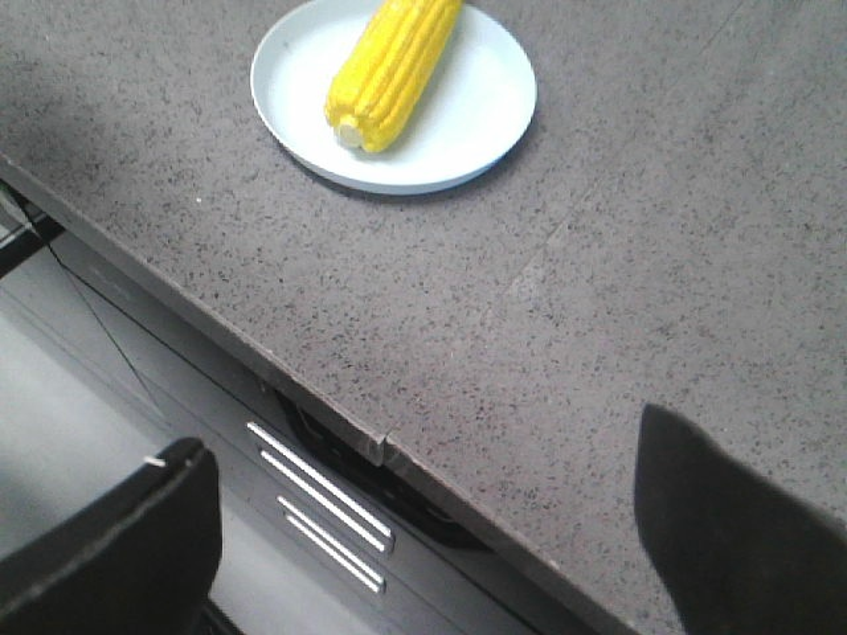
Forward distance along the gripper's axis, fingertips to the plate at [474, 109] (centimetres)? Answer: Estimated 35.9cm.
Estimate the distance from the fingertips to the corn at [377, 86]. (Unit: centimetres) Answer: My estimate: 30.6cm.
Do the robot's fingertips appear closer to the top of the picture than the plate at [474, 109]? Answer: No.
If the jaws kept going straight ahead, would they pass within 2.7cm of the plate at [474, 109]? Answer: No.
